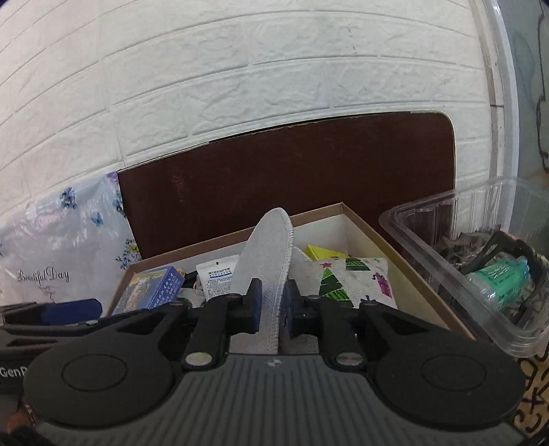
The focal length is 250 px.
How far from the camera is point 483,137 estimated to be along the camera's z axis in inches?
14.61

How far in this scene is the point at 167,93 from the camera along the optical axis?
0.269 meters

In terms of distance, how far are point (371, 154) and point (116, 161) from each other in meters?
0.333

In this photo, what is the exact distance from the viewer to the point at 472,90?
0.330 m

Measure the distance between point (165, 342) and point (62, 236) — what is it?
0.344m

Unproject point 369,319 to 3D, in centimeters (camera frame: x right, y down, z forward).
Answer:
(3.0, 3.1, 7.4)

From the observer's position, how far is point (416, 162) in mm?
313

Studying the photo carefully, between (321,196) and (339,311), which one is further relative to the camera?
(321,196)

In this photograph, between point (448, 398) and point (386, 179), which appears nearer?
point (448, 398)

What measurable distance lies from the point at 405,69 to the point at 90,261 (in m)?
0.549

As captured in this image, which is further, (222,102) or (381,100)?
(381,100)

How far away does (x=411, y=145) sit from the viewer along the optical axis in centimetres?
30.3

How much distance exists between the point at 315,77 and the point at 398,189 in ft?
0.621

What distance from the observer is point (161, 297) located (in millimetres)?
179

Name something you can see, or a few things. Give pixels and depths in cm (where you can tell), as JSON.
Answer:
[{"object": "white sachet", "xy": [216, 278], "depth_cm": 21.7}, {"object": "wall", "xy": [239, 85], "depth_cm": 28.3}, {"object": "clear tray", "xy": [446, 260]}, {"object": "green packet", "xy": [504, 285]}, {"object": "Christmas-tree print pouch", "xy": [357, 281], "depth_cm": 16.4}, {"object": "grey insole", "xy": [268, 260]}]

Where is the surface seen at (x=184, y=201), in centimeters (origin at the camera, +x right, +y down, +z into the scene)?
(-10.7, -2.6, 29.1)

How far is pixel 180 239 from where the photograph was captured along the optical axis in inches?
12.06

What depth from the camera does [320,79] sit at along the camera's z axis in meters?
0.296
